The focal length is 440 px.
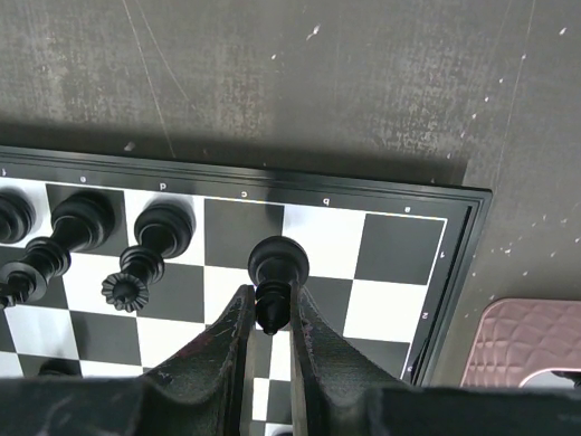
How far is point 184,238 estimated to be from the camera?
0.19 metres

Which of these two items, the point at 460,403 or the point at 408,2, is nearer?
the point at 460,403

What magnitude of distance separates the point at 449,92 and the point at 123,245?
6.33 inches

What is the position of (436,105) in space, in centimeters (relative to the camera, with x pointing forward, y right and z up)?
(19.1, 6.3, 4.8)

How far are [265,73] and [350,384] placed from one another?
148 millimetres

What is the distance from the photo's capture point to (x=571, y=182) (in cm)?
20.4

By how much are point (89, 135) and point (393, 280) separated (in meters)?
0.16

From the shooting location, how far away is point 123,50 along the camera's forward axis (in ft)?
0.61

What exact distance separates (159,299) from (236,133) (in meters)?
0.09

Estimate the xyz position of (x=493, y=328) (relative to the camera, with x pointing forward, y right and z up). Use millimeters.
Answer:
(227, 106, -58)

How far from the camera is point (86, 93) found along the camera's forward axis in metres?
0.19

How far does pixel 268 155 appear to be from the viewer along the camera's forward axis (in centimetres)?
20.3

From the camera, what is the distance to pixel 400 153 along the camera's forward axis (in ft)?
0.66

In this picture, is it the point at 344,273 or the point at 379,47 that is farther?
the point at 344,273

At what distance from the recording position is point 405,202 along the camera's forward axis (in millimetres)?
189

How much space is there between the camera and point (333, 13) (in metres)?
0.18

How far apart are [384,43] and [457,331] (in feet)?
0.53

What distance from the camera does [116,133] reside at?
0.661 feet

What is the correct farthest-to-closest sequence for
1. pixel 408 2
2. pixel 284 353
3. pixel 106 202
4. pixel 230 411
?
pixel 284 353 → pixel 106 202 → pixel 408 2 → pixel 230 411

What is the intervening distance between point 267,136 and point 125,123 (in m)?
0.07

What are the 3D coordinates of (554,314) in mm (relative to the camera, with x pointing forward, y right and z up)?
(221, 135, -49)

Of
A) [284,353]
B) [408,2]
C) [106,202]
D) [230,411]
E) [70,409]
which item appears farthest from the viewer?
[284,353]

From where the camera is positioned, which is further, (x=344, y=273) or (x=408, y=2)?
(x=344, y=273)
